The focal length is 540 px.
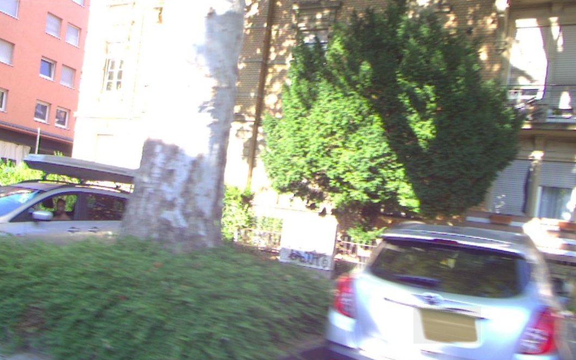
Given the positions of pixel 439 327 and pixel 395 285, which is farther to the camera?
pixel 395 285

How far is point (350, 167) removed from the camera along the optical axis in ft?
42.5

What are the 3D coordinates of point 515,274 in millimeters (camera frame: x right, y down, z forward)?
(1533, 629, 3797)

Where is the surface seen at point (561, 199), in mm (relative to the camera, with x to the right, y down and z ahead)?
(7496, 549, 15710)

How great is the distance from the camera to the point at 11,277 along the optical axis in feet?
16.2

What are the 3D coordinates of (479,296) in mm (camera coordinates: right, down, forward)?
(1299, 772, 3792)

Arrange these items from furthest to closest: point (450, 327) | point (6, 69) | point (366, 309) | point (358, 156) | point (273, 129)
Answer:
point (6, 69) → point (273, 129) → point (358, 156) → point (366, 309) → point (450, 327)

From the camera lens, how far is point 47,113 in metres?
35.3

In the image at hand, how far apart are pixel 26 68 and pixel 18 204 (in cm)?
2887

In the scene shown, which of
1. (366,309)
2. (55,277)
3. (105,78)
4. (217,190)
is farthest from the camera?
(105,78)

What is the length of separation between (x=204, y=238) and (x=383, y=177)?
7.85 m

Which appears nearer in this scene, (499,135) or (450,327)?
(450,327)

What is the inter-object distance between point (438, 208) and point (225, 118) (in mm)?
7618

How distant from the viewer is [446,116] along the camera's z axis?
12281mm

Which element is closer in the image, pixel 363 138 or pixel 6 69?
pixel 363 138

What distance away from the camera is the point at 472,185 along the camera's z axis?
1339 cm

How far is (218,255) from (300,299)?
1086 mm

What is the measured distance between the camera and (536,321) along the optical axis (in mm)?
3695

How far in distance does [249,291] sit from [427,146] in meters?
7.91

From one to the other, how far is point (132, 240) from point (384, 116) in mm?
8885

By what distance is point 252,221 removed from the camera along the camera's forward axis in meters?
15.2

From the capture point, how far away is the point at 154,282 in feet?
14.5

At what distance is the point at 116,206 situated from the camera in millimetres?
9170
